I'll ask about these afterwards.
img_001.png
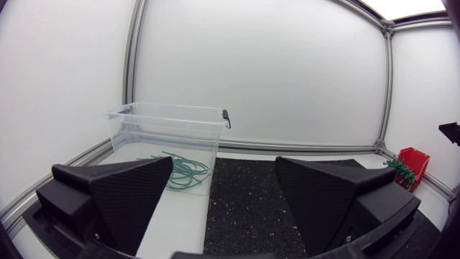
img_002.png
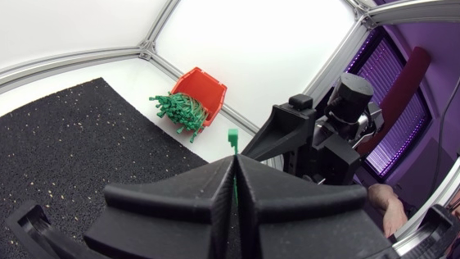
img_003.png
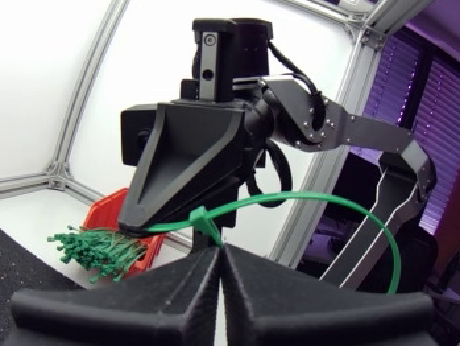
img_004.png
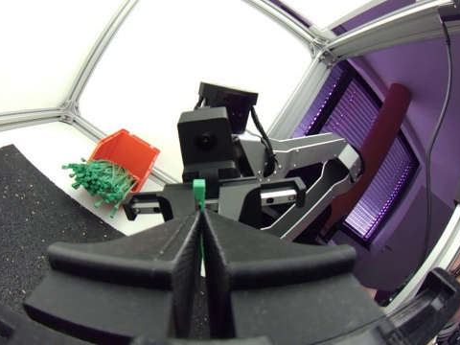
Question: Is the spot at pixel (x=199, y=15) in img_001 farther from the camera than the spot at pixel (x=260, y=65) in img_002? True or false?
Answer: False

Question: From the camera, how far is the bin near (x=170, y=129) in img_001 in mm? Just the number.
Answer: 289

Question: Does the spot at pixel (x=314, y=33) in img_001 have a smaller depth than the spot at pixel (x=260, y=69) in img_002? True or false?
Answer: True

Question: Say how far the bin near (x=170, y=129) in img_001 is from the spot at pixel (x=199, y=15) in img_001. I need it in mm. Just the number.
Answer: 498

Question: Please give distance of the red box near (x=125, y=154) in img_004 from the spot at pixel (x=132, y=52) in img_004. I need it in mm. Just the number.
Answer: 378

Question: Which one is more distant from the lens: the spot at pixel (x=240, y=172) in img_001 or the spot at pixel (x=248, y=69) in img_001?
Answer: spot at pixel (x=248, y=69) in img_001

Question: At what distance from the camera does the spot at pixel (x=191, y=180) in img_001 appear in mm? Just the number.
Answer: 344

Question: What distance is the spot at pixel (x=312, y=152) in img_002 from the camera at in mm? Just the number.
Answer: 206

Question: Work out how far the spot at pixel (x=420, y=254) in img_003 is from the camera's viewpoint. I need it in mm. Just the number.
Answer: 1165

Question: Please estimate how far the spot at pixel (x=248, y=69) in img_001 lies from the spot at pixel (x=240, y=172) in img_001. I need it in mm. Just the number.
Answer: 373

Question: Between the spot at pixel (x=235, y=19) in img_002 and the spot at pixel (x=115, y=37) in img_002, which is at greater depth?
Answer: spot at pixel (x=235, y=19) in img_002

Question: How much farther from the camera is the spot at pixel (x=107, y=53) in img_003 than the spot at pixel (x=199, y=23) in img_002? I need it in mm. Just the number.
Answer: 118

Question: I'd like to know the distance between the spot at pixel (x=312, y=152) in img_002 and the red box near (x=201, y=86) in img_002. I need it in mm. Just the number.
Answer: 540

